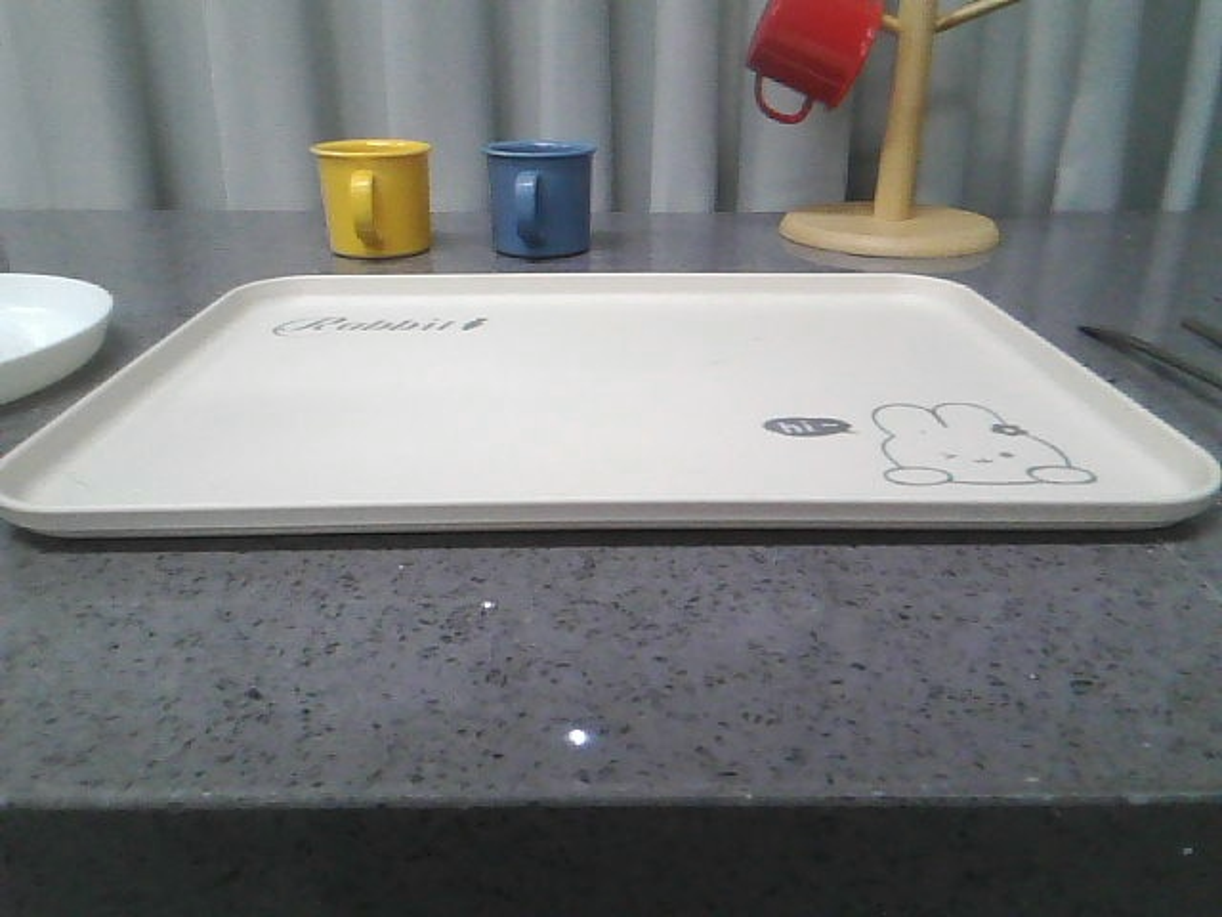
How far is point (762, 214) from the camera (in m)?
0.79
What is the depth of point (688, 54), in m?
0.73
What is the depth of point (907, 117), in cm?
64.4
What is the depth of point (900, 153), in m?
0.65
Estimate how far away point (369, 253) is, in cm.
60.6
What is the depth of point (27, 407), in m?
0.37
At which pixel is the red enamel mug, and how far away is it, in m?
(823, 50), 0.609 m
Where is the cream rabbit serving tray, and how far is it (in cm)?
(1041, 430), 34.7 cm
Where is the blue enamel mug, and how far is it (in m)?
(541, 190), 0.593 m
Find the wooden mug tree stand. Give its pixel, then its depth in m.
(894, 224), 0.667 m
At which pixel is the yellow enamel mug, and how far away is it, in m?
(379, 191), 0.590 m
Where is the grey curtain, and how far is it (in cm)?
(1041, 106), 81.1 cm
